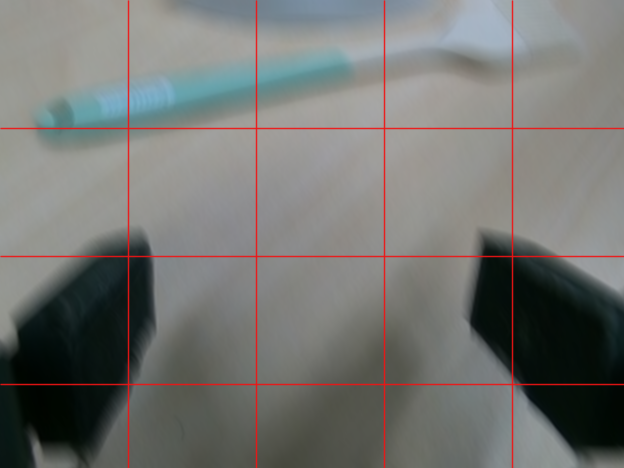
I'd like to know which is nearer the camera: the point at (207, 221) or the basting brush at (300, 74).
The point at (207, 221)
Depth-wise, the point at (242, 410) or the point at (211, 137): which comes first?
The point at (242, 410)
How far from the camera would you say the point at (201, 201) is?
Approx. 130mm
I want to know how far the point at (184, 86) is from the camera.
Approx. 138mm
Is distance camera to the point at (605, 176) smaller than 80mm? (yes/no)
No
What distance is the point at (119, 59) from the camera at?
Approx. 150mm
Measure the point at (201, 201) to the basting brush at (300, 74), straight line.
Approx. 59mm
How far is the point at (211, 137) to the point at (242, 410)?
Approx. 86mm
